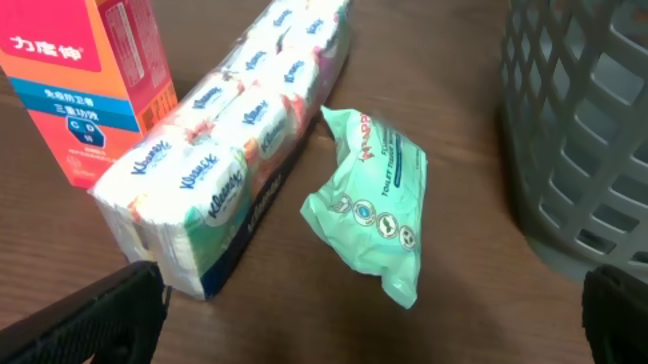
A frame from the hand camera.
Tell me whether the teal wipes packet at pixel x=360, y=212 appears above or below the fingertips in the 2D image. The teal wipes packet at pixel x=360, y=212 appears above the fingertips in the 2D image.
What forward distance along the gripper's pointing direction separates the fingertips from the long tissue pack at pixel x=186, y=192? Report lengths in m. Roughly 0.097m ahead of the tips.
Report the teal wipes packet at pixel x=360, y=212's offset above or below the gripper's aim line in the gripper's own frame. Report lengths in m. Move 0.065m down.
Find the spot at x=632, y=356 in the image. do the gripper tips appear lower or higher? The gripper tips are higher in the image.
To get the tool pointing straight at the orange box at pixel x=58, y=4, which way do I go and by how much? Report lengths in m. Move 0.137m left and 0.041m up.
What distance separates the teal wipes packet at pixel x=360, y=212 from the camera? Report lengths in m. 0.228m.
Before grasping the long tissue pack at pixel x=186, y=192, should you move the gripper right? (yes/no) No
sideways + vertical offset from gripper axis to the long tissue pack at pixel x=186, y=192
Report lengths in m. It's 0.087m left and 0.040m down.
